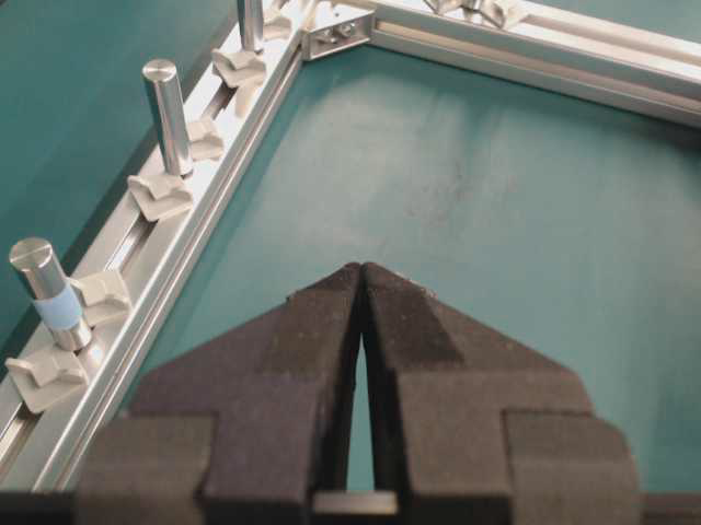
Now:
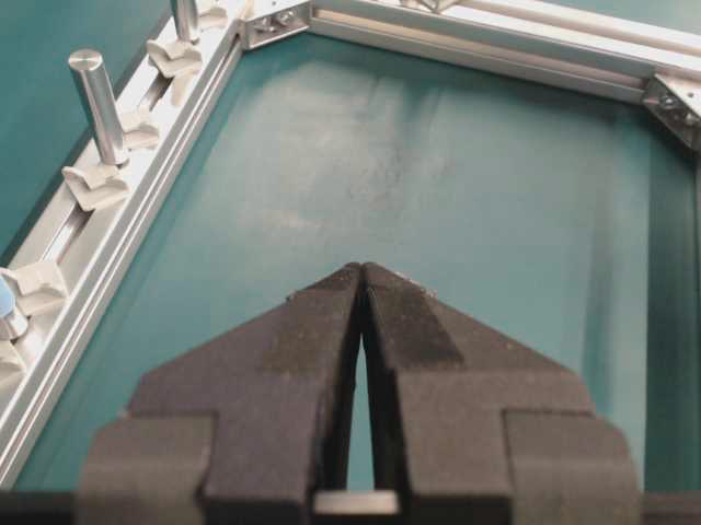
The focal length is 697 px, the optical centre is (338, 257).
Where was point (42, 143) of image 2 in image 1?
[103, 149]
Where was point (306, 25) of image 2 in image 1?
[367, 37]
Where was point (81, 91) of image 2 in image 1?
[152, 100]
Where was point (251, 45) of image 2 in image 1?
[312, 56]
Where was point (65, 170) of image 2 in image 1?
[130, 178]
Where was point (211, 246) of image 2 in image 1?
[270, 259]
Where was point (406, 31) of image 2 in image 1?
[469, 46]
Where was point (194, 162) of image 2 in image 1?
[254, 173]
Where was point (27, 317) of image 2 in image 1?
[91, 328]
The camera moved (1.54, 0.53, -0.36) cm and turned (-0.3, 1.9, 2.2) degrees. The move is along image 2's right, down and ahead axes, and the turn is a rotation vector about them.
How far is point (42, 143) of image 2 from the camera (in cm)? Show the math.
In image 1: (103, 149)
Lens distortion: small
With the camera's turn undone = (103, 149) rotated by (0.3, -1.9, -2.2) degrees = (73, 154)
Shift in x = 73 - 42 = 31 px
Pixels from centre = 73 - 338 = -265 px
Depth = (focal length * move right - pixels from centre * move ahead) / shift = (697 * 1.54 - (-265) * (-0.36)) / 31 = (1073.38 - 95.4) / 31 = 977.98 / 31 = 31.5 cm
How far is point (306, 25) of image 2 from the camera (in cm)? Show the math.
In image 1: (367, 37)
Lens distortion: small
With the camera's turn undone = (367, 37) rotated by (0.3, -1.9, -2.2) degrees = (335, 33)
Shift in x = 335 - 306 = 29 px
Pixels from centre = 335 - 338 = -3 px
Depth = (focal length * move right - pixels from centre * move ahead) / shift = (697 * 1.54 - (-3) * (-0.36)) / 29 = (1073.38 - 1.08) / 29 = 1072.3 / 29 = 37.0 cm
